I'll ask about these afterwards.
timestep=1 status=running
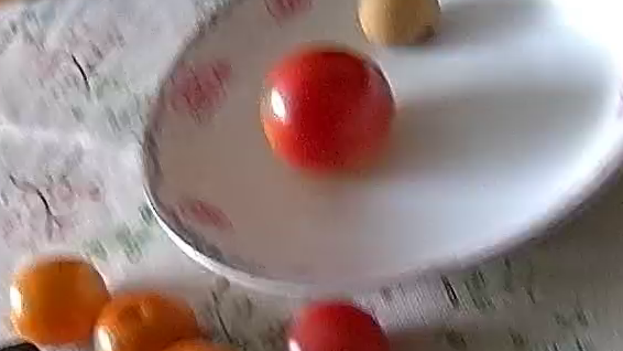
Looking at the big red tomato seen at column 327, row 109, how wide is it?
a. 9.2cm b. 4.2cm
b. 4.2cm
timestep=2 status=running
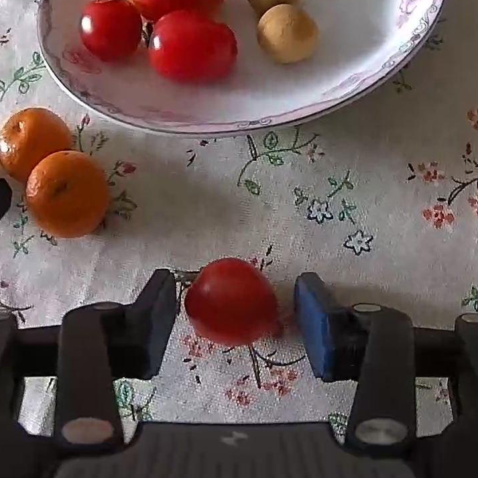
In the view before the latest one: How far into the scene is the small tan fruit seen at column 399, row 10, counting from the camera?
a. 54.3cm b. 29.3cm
b. 29.3cm
